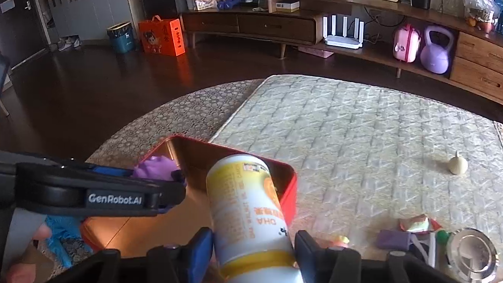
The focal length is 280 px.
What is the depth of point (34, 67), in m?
3.144
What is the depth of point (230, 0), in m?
1.847
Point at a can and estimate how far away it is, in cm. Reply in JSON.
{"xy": [253, 248], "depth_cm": 12.2}
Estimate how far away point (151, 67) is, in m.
2.057
